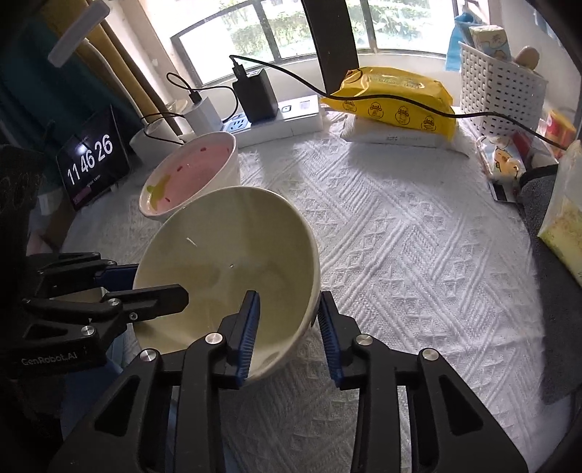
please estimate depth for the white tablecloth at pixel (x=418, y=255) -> 0.144 m
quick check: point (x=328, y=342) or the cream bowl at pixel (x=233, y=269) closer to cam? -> point (x=328, y=342)
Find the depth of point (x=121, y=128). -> 0.329 m
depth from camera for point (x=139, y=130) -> 0.349 m
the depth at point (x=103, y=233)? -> 0.300 m
